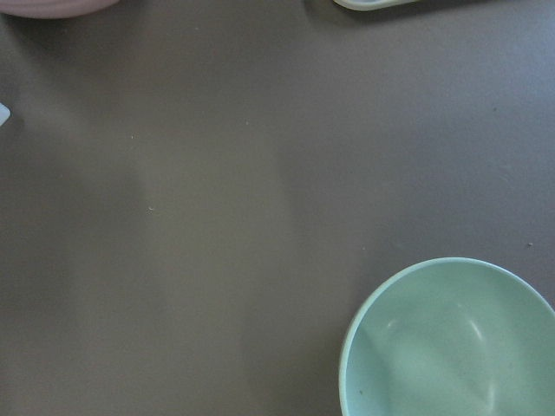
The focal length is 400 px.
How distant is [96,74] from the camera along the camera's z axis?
0.281 metres

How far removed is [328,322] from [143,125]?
0.602ft

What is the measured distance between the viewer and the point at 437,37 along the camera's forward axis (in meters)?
0.312

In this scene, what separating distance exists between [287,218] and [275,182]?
2.7 centimetres

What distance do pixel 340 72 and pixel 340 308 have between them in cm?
17.0

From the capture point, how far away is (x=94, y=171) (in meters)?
0.269

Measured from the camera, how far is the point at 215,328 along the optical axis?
26.0 cm

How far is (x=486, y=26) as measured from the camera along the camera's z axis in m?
0.318

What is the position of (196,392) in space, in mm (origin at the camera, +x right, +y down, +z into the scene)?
(-51, 114, 252)

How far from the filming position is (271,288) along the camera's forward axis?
0.267 m

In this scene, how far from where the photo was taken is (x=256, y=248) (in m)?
0.271

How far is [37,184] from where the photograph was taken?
0.866ft

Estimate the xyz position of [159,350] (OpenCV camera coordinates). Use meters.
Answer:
(-0.075, 0.088, 0.254)

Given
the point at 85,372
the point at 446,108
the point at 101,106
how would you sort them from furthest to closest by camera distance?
the point at 446,108 > the point at 101,106 > the point at 85,372

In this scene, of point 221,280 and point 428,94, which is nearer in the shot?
point 221,280

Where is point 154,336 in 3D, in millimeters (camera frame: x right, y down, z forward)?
(-78, 80, 255)

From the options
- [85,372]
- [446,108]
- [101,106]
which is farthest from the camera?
[446,108]

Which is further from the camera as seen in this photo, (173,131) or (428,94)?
(428,94)

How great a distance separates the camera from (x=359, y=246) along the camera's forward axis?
0.278 m

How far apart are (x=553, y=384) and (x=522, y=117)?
0.190m

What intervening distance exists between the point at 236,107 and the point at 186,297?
135 millimetres

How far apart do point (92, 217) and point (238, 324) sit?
11.8cm
